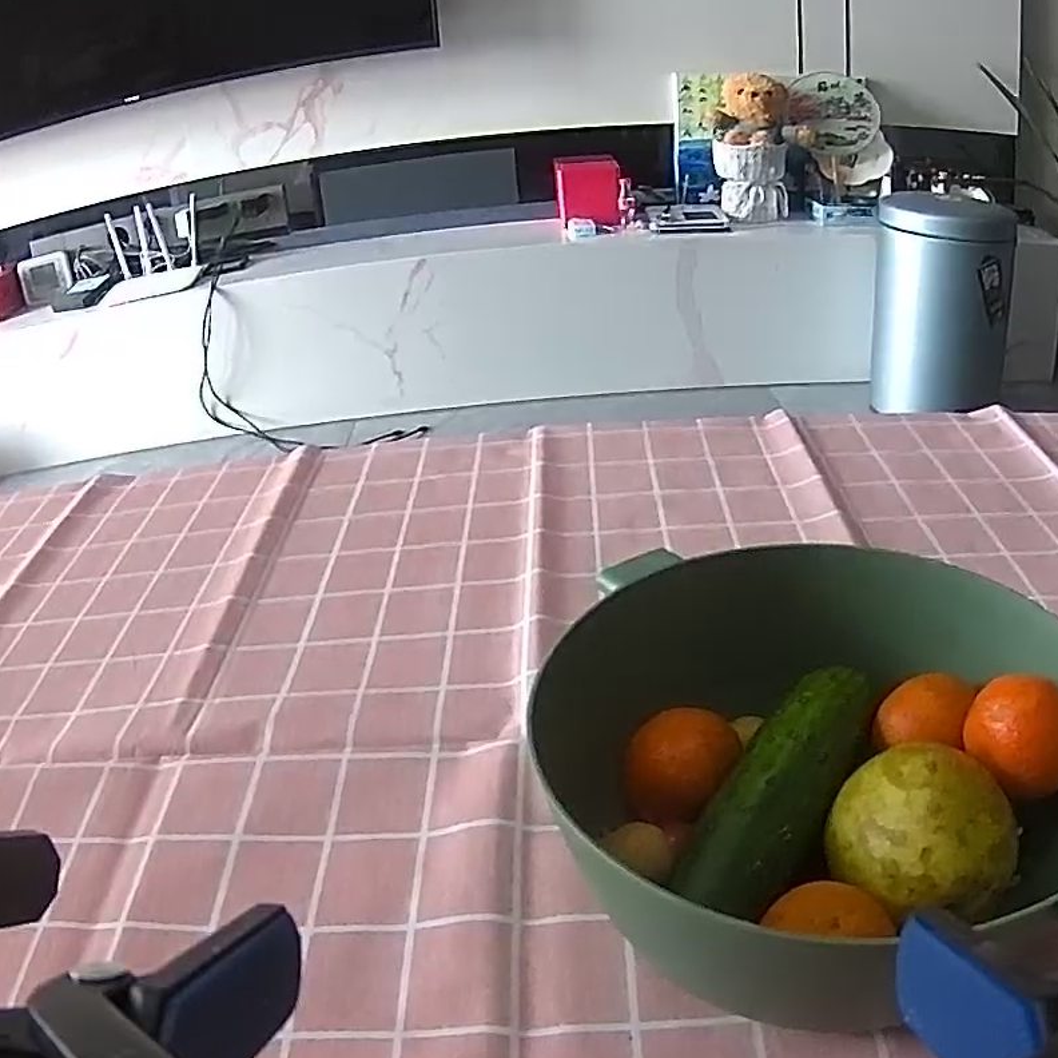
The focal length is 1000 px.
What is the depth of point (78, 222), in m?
1.772
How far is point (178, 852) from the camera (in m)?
0.380
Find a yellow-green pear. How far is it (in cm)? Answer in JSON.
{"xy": [922, 830], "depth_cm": 29.4}
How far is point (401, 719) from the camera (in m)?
0.441
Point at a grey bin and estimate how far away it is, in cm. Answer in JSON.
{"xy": [939, 302], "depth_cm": 154.7}
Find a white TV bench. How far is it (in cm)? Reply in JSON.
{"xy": [485, 315], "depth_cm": 175.8}
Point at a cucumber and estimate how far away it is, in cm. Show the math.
Pixel: (772, 796)
Edges: (737, 761), (824, 818)
Apparent span = √((824 − 737)² + (818 − 761)²) = 104 px
Actual span ≈ 3.5 cm
Distance from the camera = focal length × actual span / apparent span = 1000 × 3.5 / 104 = 33.7 cm
